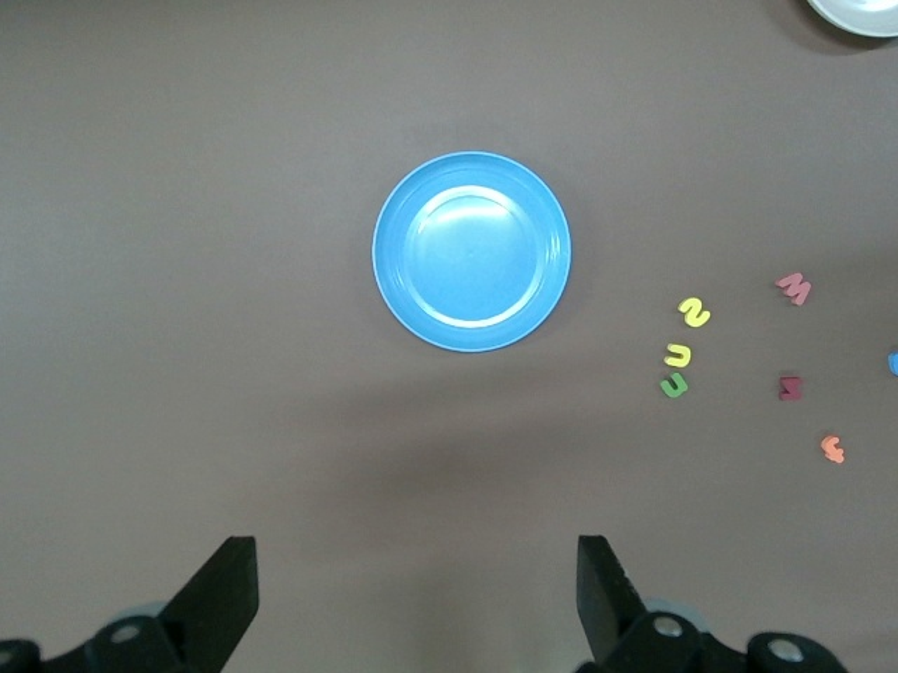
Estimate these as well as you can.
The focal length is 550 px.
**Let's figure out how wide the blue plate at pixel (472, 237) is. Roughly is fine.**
197 millimetres

